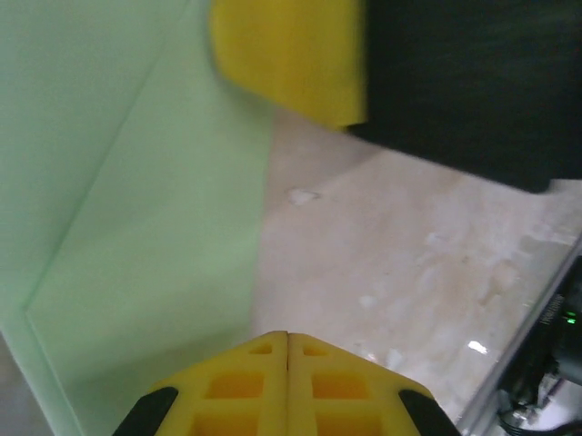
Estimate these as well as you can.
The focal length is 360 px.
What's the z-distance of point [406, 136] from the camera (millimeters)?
I'd say 57 mm.
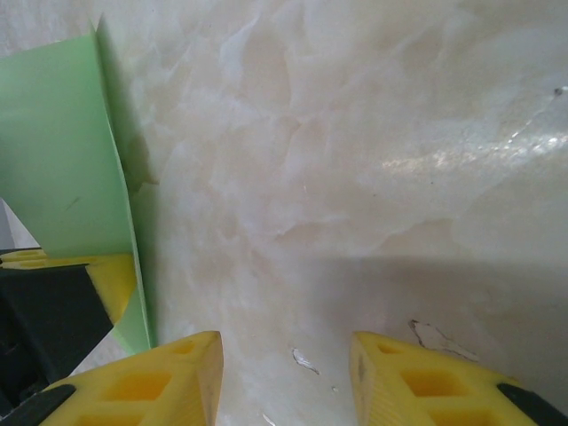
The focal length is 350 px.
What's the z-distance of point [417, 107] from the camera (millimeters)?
I'd say 77 mm.
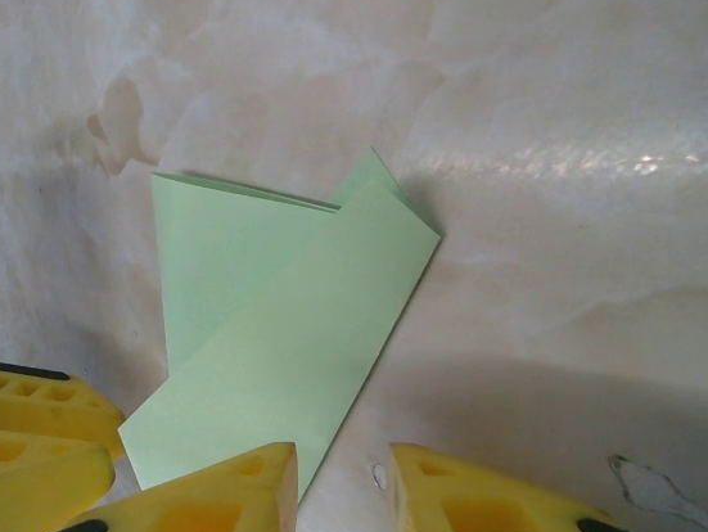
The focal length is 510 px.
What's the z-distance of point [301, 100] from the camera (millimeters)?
I'd say 100 mm.
